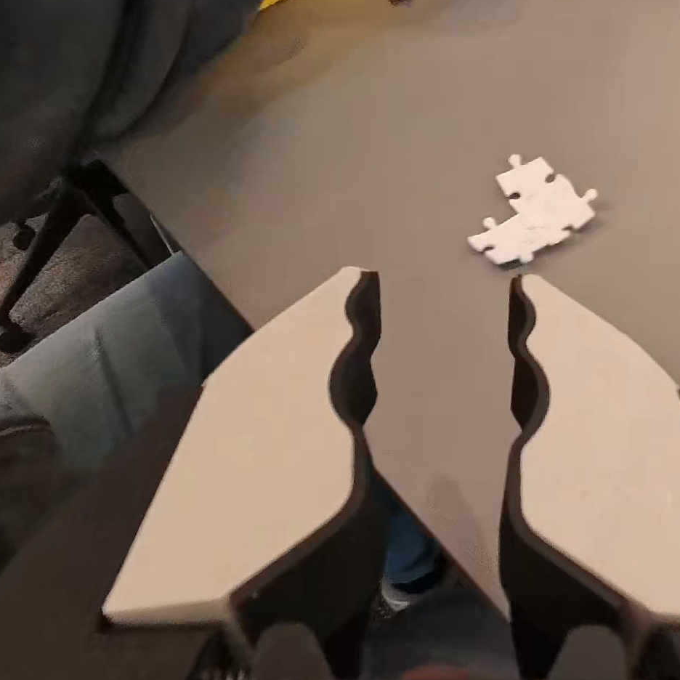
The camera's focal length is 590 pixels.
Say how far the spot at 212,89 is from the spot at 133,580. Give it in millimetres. 441 mm
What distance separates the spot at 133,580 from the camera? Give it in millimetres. 70 mm
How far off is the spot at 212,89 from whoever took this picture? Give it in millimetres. 452 mm
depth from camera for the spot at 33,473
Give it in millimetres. 324 mm
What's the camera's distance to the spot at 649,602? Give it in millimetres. 58 mm
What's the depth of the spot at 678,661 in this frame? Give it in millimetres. 54 mm
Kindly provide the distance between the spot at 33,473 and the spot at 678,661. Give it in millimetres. 326 mm
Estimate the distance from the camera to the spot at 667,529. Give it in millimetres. 65 mm
